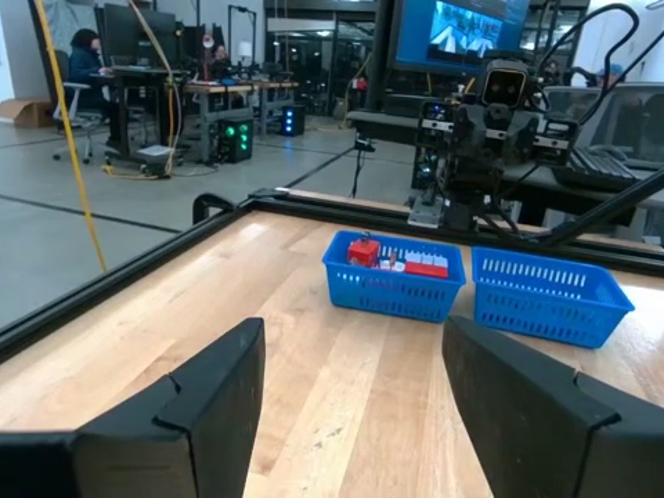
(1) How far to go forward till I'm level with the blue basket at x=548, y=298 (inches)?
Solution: Approximately 11.6 inches.
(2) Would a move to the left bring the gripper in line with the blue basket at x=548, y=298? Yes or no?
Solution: No
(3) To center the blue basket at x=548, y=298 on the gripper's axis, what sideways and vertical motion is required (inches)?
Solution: Right: 8.6 inches; down: 5.2 inches.
